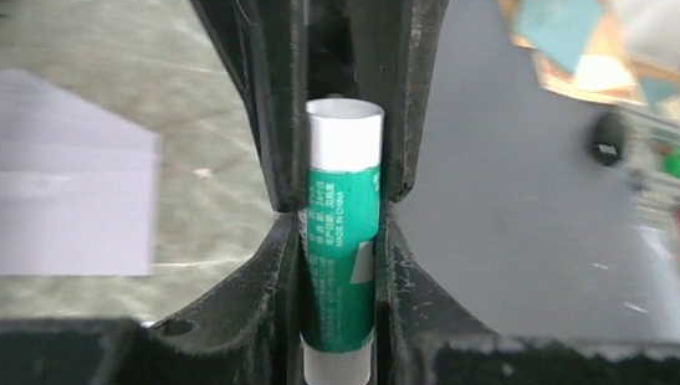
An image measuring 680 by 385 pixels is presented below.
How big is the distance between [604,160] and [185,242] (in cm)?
56.9

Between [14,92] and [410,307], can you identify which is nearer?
[410,307]

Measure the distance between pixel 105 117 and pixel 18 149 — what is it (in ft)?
0.236

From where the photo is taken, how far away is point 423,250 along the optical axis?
553 millimetres

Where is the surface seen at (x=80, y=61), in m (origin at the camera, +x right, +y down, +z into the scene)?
(-0.240, -0.122, 0.501)

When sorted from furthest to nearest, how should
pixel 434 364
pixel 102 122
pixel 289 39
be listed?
pixel 102 122
pixel 289 39
pixel 434 364

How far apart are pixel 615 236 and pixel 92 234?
60.6 cm

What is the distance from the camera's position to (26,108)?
1.496 ft

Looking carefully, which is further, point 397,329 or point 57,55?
point 57,55

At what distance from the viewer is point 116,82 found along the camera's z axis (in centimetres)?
50.6

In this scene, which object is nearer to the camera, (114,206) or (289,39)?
(289,39)

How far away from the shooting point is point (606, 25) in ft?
2.924

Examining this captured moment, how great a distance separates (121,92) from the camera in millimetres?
504

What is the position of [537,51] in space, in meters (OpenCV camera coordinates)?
(0.302, -0.215, 0.792)

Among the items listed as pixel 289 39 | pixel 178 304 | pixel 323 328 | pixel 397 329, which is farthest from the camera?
pixel 178 304

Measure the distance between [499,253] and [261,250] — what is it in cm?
51.2

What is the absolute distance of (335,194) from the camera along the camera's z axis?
0.116 meters

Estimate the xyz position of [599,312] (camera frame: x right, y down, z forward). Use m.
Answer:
(0.301, 0.139, 0.611)

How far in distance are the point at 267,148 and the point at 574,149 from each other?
704 mm

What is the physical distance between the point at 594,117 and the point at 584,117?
0.022 meters

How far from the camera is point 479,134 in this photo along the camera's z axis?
66.2 cm

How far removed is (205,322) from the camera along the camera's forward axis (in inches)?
3.16

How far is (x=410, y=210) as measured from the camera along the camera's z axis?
569 millimetres
